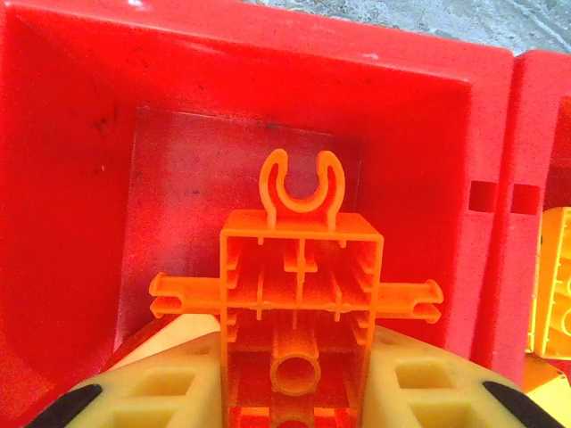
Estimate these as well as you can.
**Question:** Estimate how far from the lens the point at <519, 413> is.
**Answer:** Depth: 2.1 inches.

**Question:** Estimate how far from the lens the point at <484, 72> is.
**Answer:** Depth: 3.1 inches.

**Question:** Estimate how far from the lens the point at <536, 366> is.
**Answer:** Depth: 5.5 inches.

